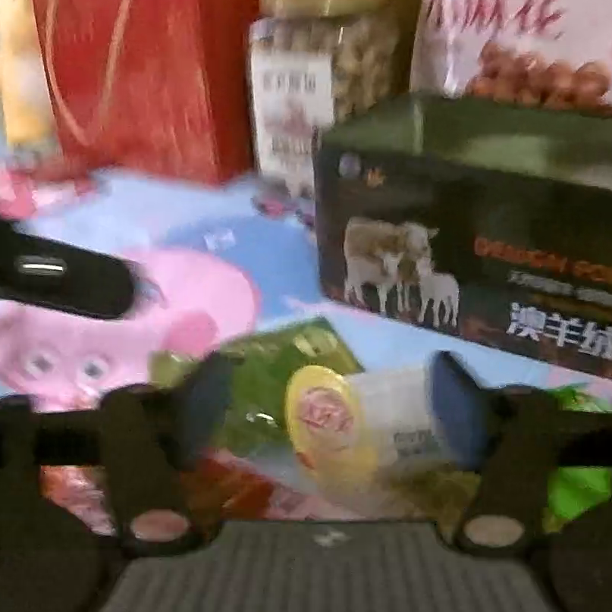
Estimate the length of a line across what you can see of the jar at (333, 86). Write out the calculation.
Physical size: about 9.8 cm
Opposite edges: (249, 86), (393, 86)
Apparent size = 393 - 249 = 144 px
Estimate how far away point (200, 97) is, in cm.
39.7
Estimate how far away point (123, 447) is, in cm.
7.3
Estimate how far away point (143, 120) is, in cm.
43.2
